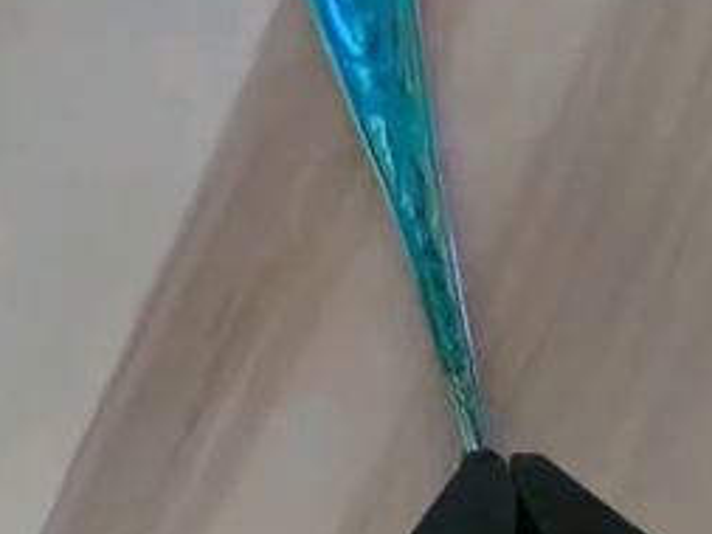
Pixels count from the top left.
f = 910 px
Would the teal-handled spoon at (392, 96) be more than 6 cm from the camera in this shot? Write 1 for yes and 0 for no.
1
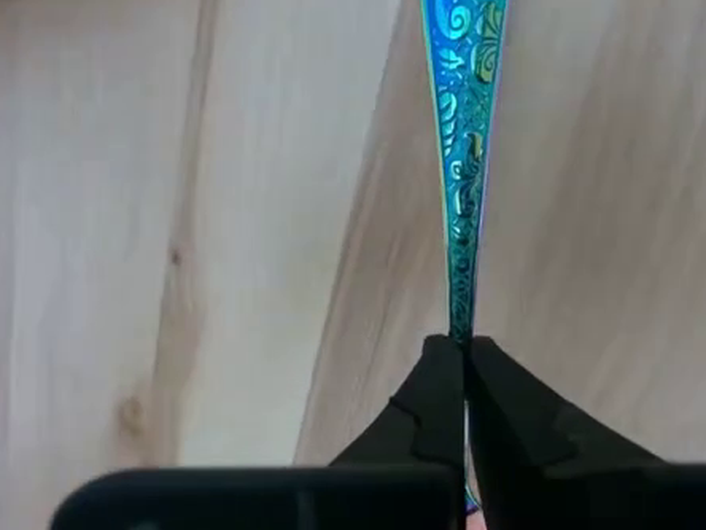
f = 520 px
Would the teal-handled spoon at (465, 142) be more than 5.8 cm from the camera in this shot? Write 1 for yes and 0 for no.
1
